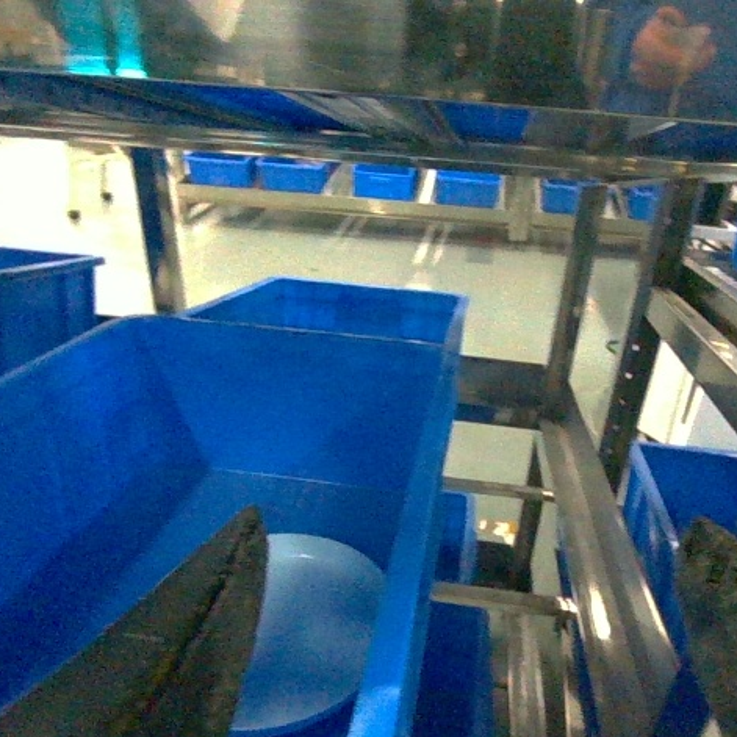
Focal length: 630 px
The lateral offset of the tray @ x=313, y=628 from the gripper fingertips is 9 centimeters to the left.
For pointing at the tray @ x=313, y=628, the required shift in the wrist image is down.
